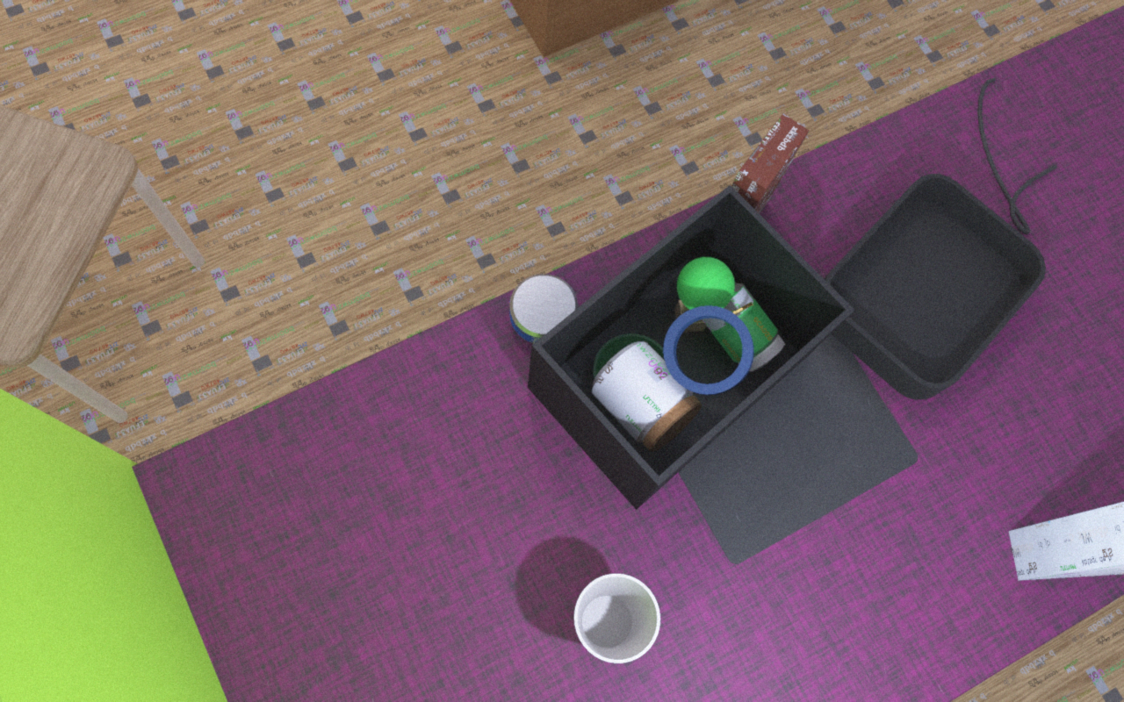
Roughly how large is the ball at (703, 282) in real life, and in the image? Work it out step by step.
Real span: about 6.4 cm
Edges: (677, 284), (733, 281)
Span in the image = sqrt((733 - 677)^2 + (284 - 281)^2) = 56 px
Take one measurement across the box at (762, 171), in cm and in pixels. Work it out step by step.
Real span: about 10.6 cm
Edges: (744, 199), (795, 122)
Span in the image = sqrt((795 - 744)^2 + (199 - 122)^2) = 92 px
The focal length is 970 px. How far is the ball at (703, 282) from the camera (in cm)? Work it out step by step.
Distance = focal length * real span / span in the image = 970 * 6.4 / 56 = 110.9 cm
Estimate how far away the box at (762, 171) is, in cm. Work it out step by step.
Distance = focal length * real span / span in the image = 970 * 10.6 / 92 = 111.8 cm
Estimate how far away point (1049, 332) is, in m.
1.27
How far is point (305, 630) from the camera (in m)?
1.10
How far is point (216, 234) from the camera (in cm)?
221.3
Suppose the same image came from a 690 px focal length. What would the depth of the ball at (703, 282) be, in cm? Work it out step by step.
Distance = focal length * real span / span in the image = 690 * 6.4 / 56 = 78.9 cm
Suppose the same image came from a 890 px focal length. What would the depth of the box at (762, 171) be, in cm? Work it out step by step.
Distance = focal length * real span / span in the image = 890 * 10.6 / 92 = 102.5 cm
